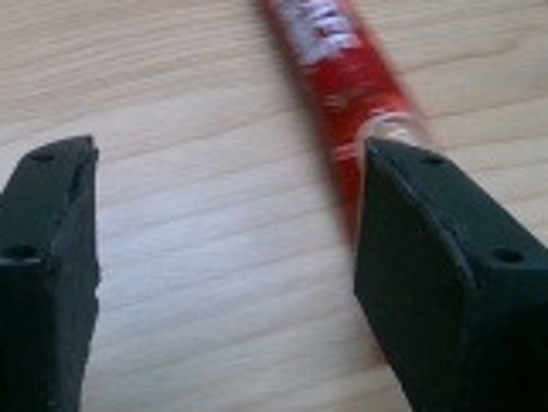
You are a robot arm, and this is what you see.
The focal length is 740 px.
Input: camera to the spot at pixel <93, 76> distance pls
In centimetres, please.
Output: 15.9 cm
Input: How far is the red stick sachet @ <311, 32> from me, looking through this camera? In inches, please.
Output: 6.5 in
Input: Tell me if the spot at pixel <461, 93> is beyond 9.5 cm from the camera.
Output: yes
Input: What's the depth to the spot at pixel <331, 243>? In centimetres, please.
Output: 15.5 cm
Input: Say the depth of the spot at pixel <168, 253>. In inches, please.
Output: 5.7 in
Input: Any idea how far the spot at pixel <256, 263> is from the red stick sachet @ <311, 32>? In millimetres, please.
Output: 53 mm
